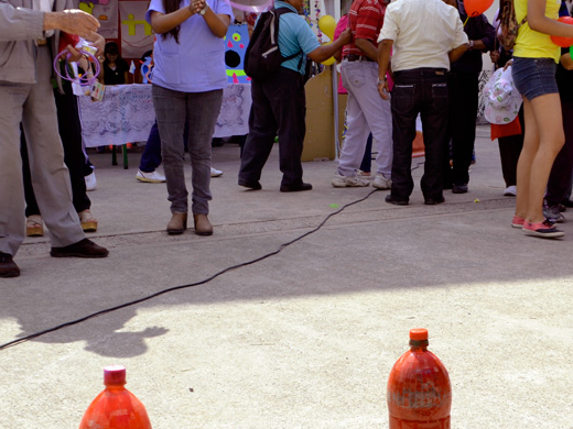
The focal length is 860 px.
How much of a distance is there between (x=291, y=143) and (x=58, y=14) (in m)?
3.93

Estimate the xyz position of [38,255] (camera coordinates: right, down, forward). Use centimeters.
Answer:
(-161, 27, 575)

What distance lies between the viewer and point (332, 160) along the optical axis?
37.7ft

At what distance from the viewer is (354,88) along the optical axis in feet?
27.8

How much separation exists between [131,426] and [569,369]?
7.15ft

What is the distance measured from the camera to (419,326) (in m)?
4.03

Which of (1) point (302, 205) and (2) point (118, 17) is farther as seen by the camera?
(2) point (118, 17)

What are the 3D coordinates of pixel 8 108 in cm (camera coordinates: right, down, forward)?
(-158, -60, 506)

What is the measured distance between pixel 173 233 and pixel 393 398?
169 inches

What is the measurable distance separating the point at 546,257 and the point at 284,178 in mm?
3680

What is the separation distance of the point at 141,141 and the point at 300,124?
3.09 metres

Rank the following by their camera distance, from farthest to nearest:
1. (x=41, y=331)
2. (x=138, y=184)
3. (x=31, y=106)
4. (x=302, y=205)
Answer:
(x=138, y=184)
(x=302, y=205)
(x=31, y=106)
(x=41, y=331)

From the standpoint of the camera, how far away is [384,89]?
301 inches

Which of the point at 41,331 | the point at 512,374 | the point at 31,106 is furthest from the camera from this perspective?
the point at 31,106

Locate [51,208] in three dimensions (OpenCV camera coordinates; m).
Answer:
(-1.46, -0.04, 5.49)

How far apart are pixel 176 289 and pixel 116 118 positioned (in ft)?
21.2

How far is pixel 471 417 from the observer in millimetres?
2999

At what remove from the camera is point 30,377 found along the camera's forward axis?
11.4 ft

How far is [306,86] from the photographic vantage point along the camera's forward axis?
1126cm

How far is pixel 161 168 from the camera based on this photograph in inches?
401

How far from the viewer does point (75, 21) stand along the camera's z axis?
4876 millimetres

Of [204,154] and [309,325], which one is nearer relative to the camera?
[309,325]

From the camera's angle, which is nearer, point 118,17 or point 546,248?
point 546,248
